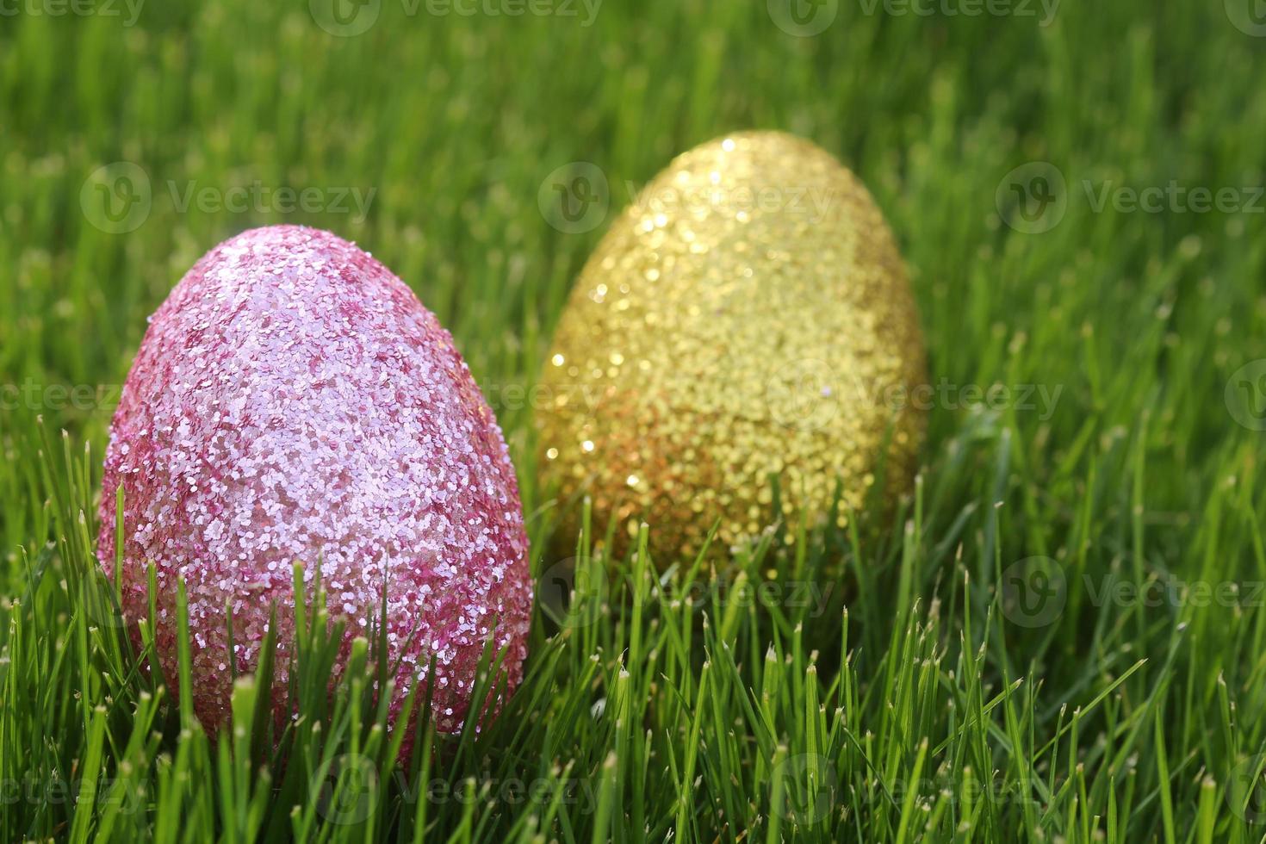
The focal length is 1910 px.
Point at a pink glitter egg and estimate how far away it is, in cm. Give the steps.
Position in the image: (314, 472)
Edge pixels: (185, 278), (466, 711)
Span in the image = √((466 - 185)² + (711 - 278)²) = 516 px
Actual span ≈ 5.6 cm
Distance from the camera = focal length × actual span / span in the image = 1910 × 5.6 / 516 = 20.7 cm
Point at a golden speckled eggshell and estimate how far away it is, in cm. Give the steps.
Position in the image: (735, 352)
Edge pixels: (568, 542), (846, 170)
Span in the image = √((846 - 568)² + (542 - 170)²) = 464 px
Actual span ≈ 5.9 cm
Distance from the camera = focal length × actual span / span in the image = 1910 × 5.9 / 464 = 24.3 cm
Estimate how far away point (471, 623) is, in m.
0.210
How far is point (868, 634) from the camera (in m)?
0.241
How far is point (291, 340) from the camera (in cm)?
20.8
